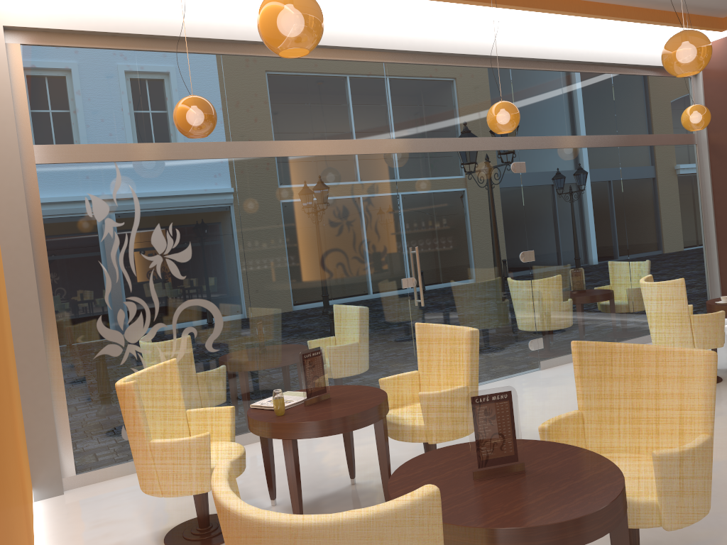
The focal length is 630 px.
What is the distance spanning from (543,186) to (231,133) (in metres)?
3.64

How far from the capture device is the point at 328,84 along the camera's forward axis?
234 inches

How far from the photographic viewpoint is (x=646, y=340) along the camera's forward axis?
7.98 m

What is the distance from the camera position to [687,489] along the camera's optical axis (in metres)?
2.50

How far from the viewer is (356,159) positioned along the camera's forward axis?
6.06 metres

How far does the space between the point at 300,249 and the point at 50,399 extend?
2.36 metres

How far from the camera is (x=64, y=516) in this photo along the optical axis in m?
4.30

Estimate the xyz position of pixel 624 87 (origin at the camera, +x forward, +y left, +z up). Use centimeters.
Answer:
(788, -326, 231)

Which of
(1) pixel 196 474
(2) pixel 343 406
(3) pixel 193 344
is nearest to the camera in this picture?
(1) pixel 196 474

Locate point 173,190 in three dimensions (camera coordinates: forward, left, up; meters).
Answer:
(5.24, 1.58, 0.68)

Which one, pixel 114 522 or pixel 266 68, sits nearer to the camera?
pixel 114 522

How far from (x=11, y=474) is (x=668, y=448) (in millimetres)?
2814

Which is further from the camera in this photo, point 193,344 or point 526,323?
point 526,323

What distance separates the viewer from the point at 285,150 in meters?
5.71

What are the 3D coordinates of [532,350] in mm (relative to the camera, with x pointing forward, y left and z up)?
(7080, -1904, -874)

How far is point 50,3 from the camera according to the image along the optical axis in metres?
4.75

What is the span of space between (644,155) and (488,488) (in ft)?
22.7

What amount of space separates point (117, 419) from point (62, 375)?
1.80 ft

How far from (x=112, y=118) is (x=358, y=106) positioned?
225 centimetres

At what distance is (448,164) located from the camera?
6.57 meters

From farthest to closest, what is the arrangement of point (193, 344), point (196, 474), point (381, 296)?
point (381, 296) > point (193, 344) > point (196, 474)

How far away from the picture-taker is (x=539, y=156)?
23.6ft

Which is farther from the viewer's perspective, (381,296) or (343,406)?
(381,296)
